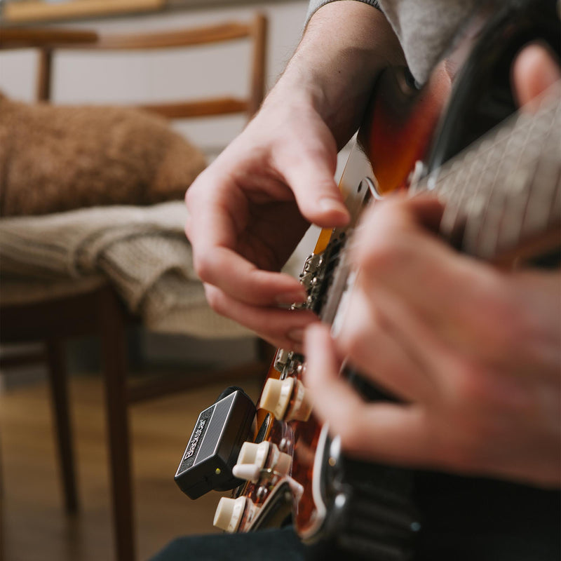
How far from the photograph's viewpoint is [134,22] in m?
2.09

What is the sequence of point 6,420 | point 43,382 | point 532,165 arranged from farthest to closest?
point 43,382 > point 6,420 > point 532,165

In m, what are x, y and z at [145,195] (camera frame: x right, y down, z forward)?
(-0.26, -0.16, 1.27)

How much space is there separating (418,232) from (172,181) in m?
1.09

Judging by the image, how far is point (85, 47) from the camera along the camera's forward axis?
4.90ft

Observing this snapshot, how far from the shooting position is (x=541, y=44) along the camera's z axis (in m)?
0.30

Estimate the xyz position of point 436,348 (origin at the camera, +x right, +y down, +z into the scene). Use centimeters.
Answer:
(5, 2, 20)

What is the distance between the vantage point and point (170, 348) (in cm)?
220

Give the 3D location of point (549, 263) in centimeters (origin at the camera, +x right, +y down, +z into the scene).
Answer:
(9, -1, 23)

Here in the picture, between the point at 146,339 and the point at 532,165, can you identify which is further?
the point at 146,339

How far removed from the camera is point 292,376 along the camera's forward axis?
0.38 meters

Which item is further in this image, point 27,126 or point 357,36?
point 27,126

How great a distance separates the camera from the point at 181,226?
101 centimetres

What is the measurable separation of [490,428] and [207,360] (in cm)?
197

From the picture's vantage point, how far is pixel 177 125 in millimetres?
2078

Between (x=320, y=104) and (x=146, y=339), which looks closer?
(x=320, y=104)

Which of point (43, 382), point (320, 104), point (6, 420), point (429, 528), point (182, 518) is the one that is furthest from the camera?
point (43, 382)

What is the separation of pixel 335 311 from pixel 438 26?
7.0 inches

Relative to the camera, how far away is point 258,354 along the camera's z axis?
1.35 m

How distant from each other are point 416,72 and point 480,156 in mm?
186

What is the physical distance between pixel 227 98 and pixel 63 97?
1.03 meters

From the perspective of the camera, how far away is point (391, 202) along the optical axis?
214mm

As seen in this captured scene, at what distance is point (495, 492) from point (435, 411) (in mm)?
115
